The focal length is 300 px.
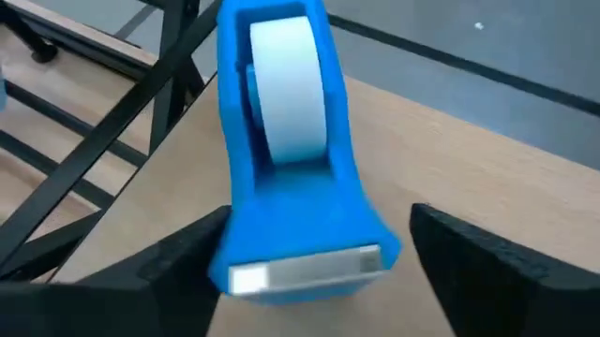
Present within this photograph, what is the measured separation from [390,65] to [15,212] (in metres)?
1.60

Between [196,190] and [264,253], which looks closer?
[264,253]

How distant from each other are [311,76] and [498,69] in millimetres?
1753

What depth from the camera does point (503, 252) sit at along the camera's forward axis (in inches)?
2.75

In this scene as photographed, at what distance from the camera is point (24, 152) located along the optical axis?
12.87 inches

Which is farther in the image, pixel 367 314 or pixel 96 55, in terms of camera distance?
pixel 96 55

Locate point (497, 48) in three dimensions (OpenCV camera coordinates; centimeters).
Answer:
(101.8, -61.4, 154.5)

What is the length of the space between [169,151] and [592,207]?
0.18 m

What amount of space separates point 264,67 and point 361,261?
0.177 ft

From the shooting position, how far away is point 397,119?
0.14 meters

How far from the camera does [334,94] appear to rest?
86mm

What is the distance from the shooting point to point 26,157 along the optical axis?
0.32 metres

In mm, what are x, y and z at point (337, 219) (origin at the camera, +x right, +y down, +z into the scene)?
(9, 13, 74)

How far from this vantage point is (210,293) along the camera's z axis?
0.273 feet

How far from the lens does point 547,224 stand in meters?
0.12

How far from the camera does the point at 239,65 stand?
89 millimetres

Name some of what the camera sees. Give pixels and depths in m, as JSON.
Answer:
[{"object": "blue tape dispenser", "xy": [285, 160], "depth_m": 0.089}]

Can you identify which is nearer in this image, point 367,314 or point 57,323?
point 57,323
